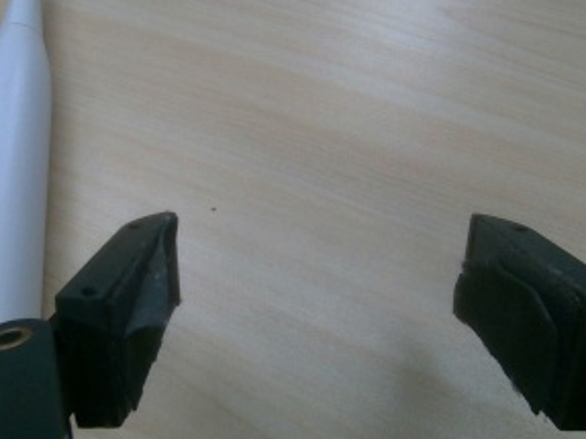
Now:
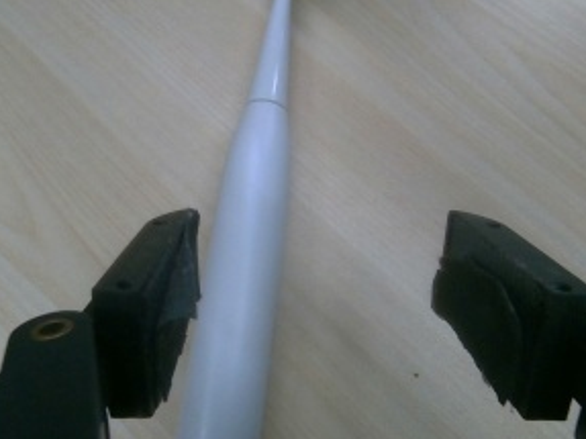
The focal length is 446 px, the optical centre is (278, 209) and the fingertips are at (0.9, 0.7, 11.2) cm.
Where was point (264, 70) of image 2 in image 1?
[15, 2]
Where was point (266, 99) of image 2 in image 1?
[20, 25]
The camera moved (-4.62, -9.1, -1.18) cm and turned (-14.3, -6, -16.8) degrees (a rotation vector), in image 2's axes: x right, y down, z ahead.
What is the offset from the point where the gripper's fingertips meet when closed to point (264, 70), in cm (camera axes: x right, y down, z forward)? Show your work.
In image 1: (15, 2)
Lens distortion: small
With the camera's turn undone = (15, 2) rotated by (14.3, 6, 16.8) degrees = (128, -212)
Shift in y = -212 - 70 = -282 px
Pixels from centre = -212 - 209 = -421 px
Depth = (focal length * move down - pixels from centre * move ahead) / shift = (446 * (-9.1) - (-421) * (-1.18)) / (-282) = (-4058.6 - 496.78) / (-282) = -4555.38 / (-282) = 16.2 cm
Right of the camera = (x - centre x) * depth / focal length = (264 - 278) * 16.2 / 446 = -0.5 cm
Down from the camera = (y - centre y) * depth / focal length = (70 - 209) * 16.2 / 446 = -5.0 cm
Offset = (right, down, depth) - fingertips = (-0.5, -5.0, 16.2) - (0.9, 0.7, 11.2) = (-1.4, -5.7, 5.0) cm
If I closed now, would that point be between the fingertips? no
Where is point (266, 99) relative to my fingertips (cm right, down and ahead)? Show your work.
In image 1: (20, 25)
Lens distortion: small
With the camera's turn undone = (20, 25) rotated by (14.3, 6, 16.8) degrees = (128, -181)
Shift in y = -181 - 99 = -280 px
Pixels from centre = -181 - 209 = -390 px
Depth = (focal length * move down - pixels from centre * move ahead) / shift = (446 * (-9.1) - (-390) * (-1.18)) / (-280) = (-4058.6 - 460.2) / (-280) = -4518.8 / (-280) = 16.1 cm
Right of the camera = (x - centre x) * depth / focal length = (266 - 278) * 16.1 / 446 = -0.4 cm
Down from the camera = (y - centre y) * depth / focal length = (99 - 209) * 16.1 / 446 = -4.0 cm
Offset = (right, down, depth) - fingertips = (-0.4, -4.0, 16.1) - (0.9, 0.7, 11.2) = (-1.3, -4.7, 4.9) cm
If I closed now, would that point be between the fingertips? no
